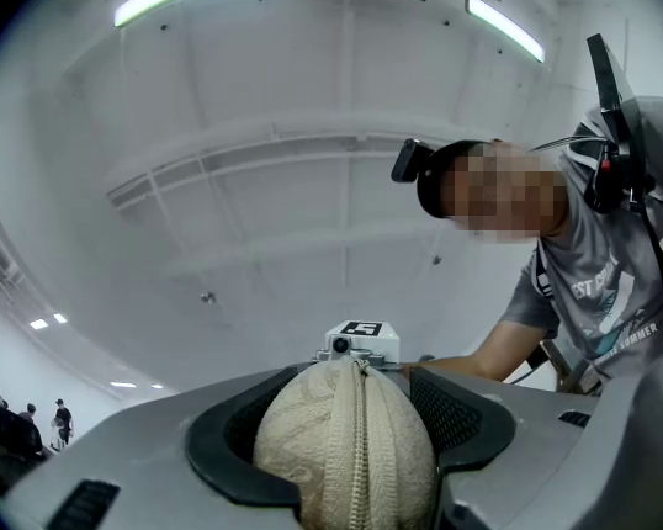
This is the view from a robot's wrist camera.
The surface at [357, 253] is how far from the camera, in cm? Its depth is about 324.1 cm.
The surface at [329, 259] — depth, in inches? Maybe 126.5 in.
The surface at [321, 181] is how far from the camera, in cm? The camera is 236.9 cm from the surface at [321, 181].
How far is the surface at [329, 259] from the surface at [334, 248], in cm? Looks like 29.1 cm.
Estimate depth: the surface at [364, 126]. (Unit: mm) I'd estimate 1813 mm.
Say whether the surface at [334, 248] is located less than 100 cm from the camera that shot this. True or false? False
